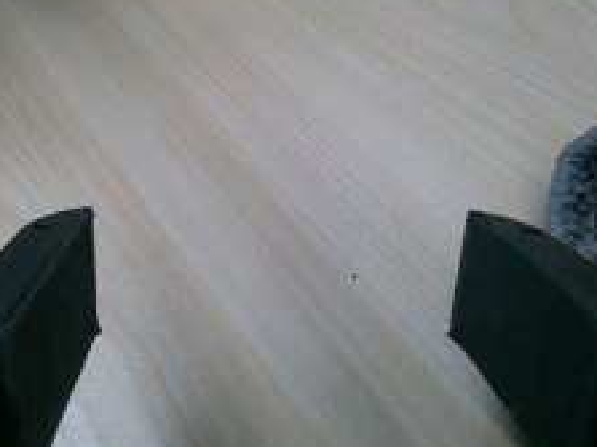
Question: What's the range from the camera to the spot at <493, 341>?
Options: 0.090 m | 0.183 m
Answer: 0.090 m

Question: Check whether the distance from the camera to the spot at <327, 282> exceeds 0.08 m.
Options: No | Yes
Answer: Yes

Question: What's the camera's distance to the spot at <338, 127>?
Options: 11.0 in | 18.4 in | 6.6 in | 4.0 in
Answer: 6.6 in

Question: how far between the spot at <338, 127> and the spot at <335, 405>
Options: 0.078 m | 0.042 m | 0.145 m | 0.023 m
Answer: 0.078 m

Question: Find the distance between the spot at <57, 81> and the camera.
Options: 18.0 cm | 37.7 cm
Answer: 18.0 cm

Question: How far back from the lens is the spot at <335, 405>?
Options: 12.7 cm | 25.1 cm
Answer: 12.7 cm

